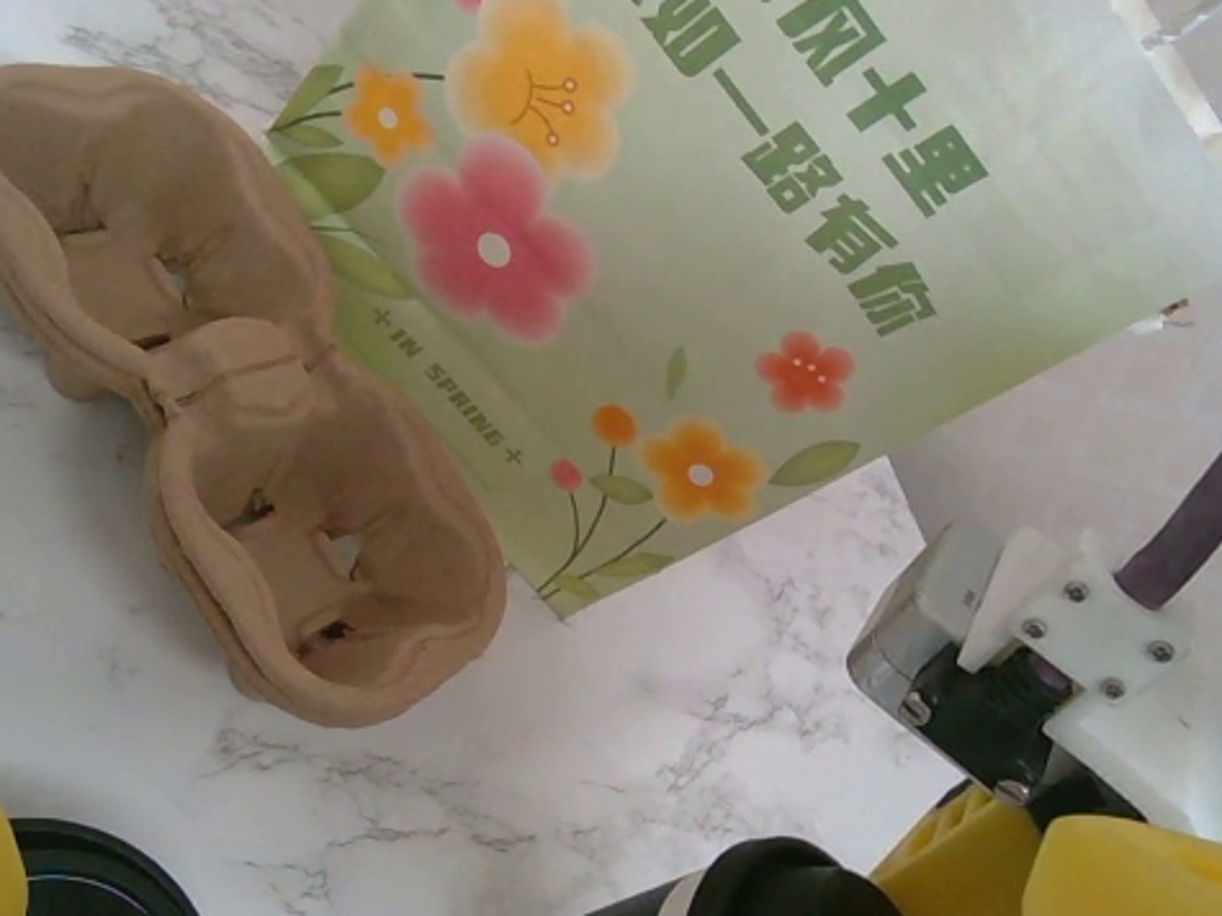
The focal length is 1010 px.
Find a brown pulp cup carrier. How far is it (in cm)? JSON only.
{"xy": [145, 240], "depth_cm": 33.9}
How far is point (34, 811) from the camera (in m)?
0.258
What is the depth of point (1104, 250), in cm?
25.6
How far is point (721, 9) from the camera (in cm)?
25.4
